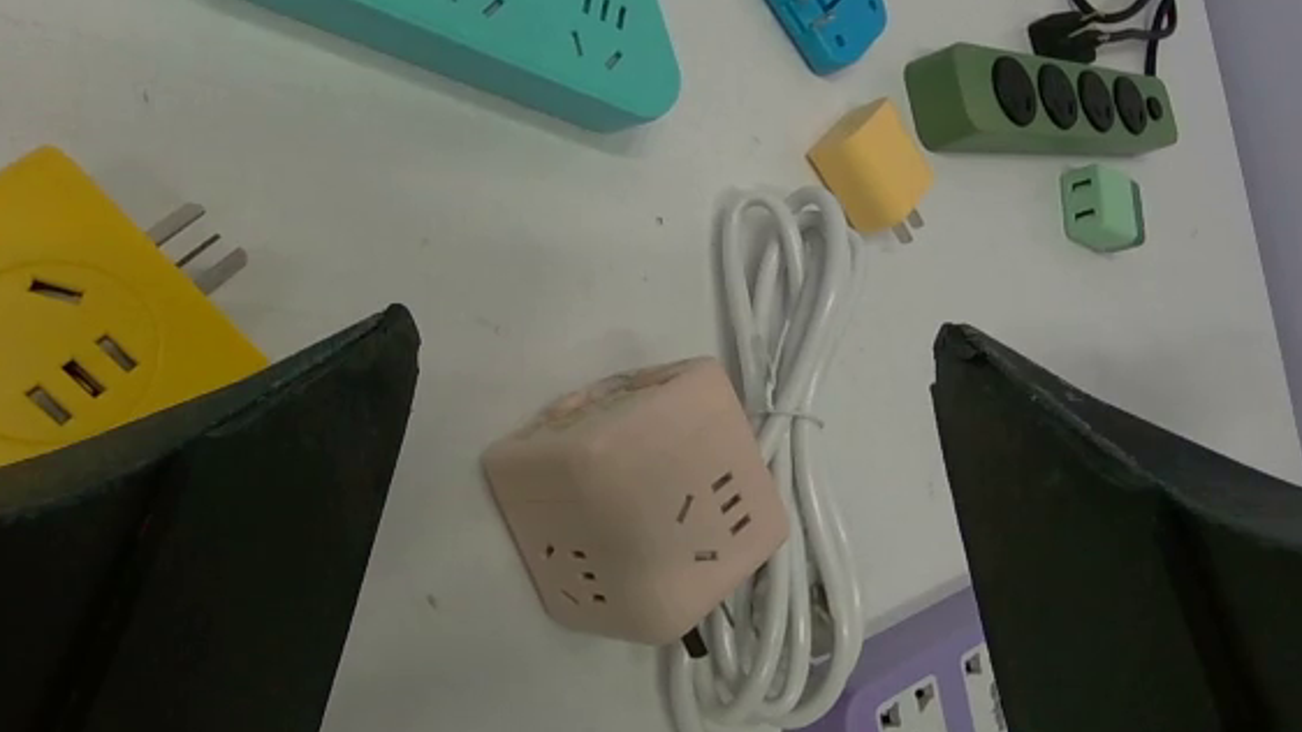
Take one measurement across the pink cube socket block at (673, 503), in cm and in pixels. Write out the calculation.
Actual size ≈ 7.4 cm
Opposite edges: (527, 571), (765, 461)
Apparent size = √((765 - 527)² + (571 - 461)²) = 262 px
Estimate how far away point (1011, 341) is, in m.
0.454
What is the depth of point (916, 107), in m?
0.440
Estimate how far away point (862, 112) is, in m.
0.387
